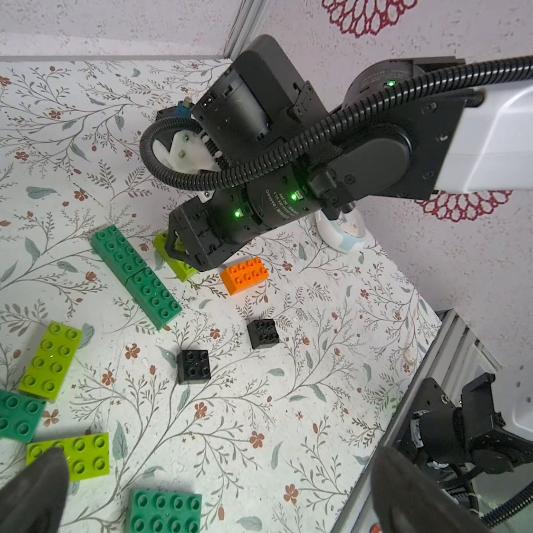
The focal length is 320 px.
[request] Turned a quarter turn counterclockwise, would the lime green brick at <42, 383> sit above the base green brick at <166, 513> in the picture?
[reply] No
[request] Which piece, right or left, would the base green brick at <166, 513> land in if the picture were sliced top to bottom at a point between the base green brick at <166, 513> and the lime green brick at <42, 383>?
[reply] Right
